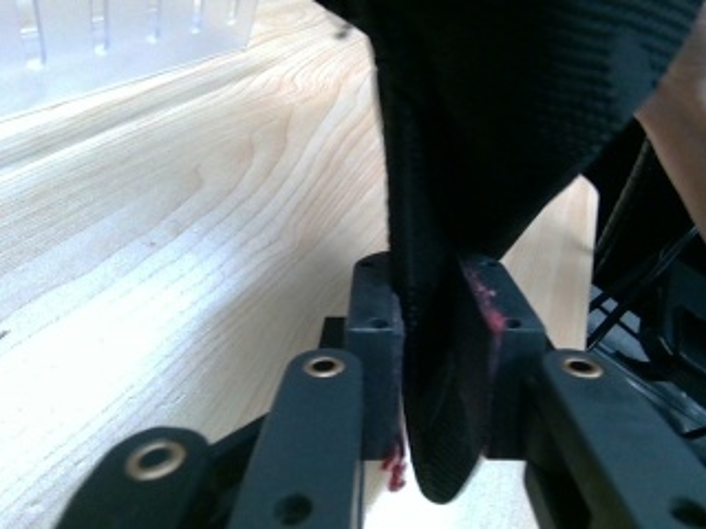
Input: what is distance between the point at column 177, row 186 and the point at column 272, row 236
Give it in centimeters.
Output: That's roughly 5.9 centimeters.
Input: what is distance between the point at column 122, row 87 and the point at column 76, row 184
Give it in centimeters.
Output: That's roughly 9.4 centimeters.
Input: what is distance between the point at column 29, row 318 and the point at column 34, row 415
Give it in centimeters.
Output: That's roughly 4.1 centimeters.
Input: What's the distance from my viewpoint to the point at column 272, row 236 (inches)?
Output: Its depth is about 10.8 inches.
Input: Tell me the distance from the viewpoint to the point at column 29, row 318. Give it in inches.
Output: 7.7 inches or so.
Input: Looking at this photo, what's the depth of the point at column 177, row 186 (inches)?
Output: The point at column 177, row 186 sits about 10.7 inches away.
